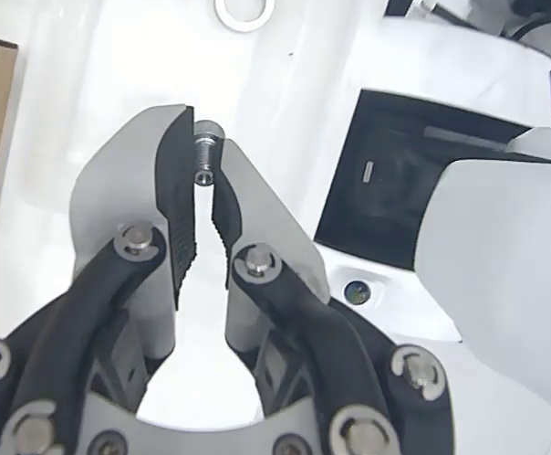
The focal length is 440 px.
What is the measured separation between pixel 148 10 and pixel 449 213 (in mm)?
351

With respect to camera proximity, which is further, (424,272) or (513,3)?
(513,3)

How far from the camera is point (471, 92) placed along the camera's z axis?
0.81 meters

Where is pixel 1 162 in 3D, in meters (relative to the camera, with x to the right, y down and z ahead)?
(-0.237, -0.053, 0.343)

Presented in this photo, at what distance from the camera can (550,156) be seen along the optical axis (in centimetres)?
41.8

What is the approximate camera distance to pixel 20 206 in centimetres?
36.0

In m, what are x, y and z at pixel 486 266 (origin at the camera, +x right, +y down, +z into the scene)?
(0.178, 0.031, 0.412)

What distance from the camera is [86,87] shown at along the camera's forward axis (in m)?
0.34

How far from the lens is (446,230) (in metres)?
0.47

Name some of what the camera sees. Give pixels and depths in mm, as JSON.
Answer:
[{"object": "small bolt", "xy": [207, 140], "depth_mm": 133}]

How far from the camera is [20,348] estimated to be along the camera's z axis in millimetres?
76

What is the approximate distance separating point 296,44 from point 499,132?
64.6 cm

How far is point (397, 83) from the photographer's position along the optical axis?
0.77m

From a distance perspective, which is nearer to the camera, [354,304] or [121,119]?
[121,119]

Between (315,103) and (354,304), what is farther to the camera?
(354,304)

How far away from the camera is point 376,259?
87.0cm

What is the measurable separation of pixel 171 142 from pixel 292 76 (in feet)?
0.95

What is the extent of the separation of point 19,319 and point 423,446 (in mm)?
417
